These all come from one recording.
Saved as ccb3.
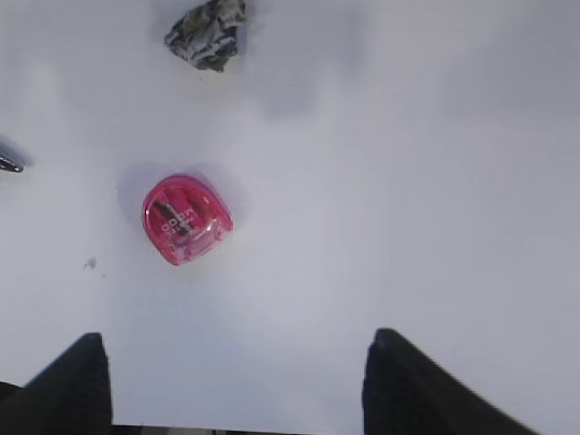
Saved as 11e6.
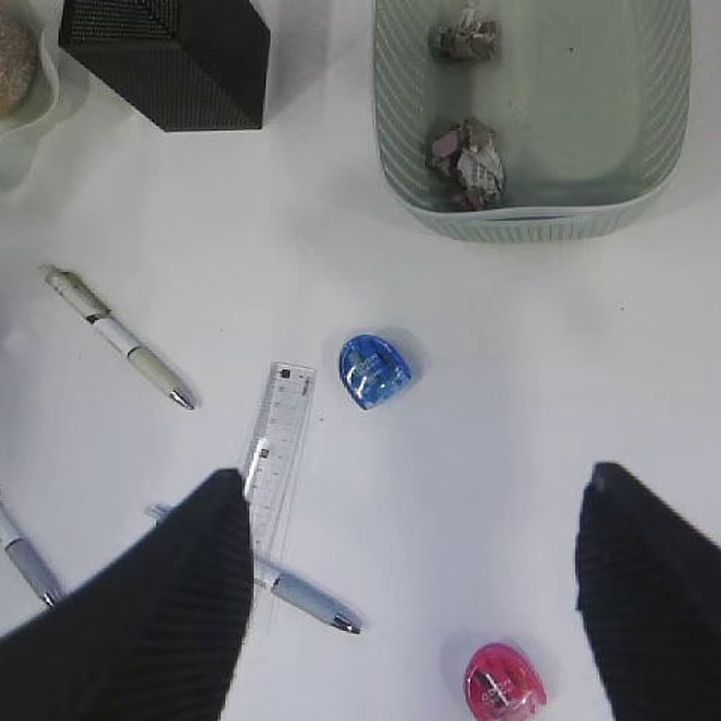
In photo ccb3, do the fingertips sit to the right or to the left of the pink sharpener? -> Right.
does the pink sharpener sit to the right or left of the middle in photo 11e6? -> Right.
